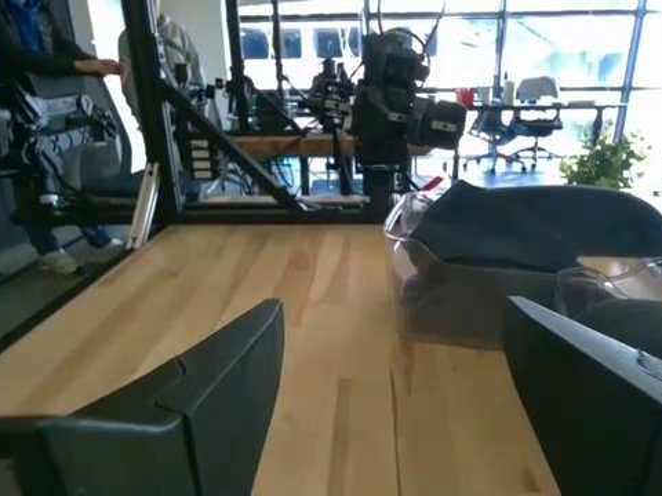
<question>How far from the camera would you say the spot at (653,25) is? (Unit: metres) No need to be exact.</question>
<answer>3.4 m</answer>
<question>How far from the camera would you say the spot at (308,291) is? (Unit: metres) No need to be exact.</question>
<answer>0.5 m</answer>
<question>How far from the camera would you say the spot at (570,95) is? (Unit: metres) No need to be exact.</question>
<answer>3.7 m</answer>
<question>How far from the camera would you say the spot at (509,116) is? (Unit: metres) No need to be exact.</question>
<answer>3.8 m</answer>
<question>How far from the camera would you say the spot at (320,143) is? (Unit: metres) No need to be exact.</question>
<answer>1.8 m</answer>
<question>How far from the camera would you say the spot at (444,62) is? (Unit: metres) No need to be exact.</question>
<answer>3.8 m</answer>
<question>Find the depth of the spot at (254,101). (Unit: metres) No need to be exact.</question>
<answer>2.2 m</answer>
